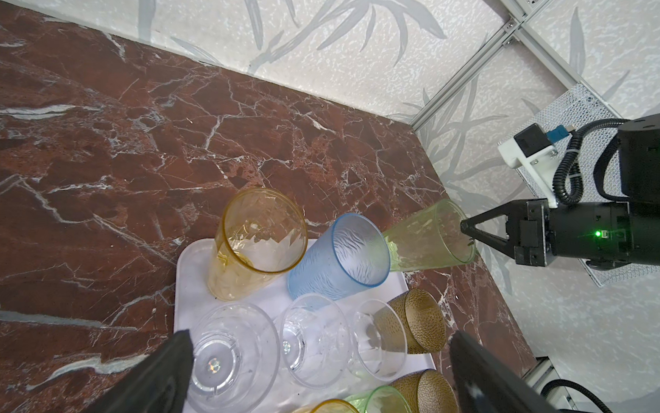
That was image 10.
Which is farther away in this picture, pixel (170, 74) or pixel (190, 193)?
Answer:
Pixel (170, 74)
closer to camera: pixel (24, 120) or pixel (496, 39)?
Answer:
Pixel (24, 120)
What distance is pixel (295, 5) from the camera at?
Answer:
~20.1 inches
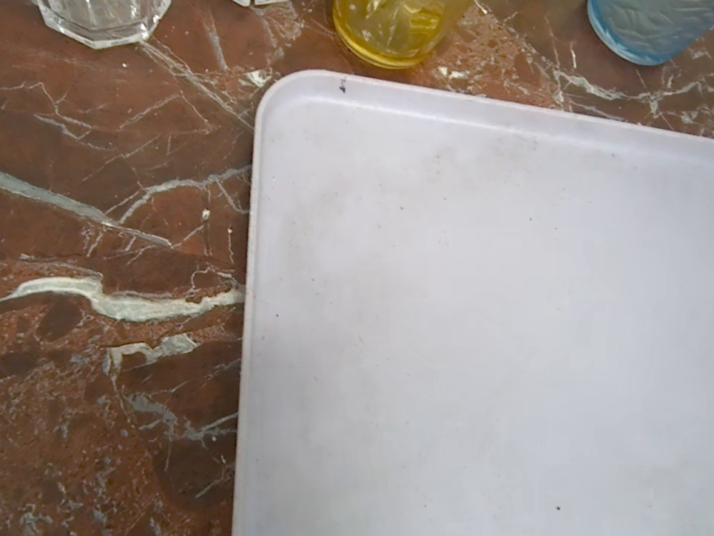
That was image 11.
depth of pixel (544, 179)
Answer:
~11.3 inches
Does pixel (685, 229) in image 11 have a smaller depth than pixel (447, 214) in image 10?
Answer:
Yes
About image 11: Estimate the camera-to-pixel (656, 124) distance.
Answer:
~13.3 inches
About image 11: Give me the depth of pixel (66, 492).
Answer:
~6.4 inches
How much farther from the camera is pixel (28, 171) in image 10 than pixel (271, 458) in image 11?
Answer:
3.4 inches
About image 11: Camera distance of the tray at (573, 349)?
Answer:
~10.0 inches
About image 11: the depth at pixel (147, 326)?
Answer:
~7.6 inches
